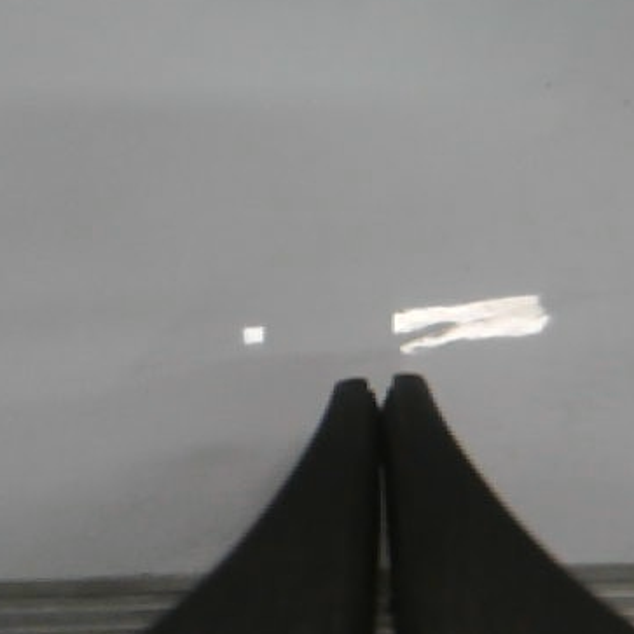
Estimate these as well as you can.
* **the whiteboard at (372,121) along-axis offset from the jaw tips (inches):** 2
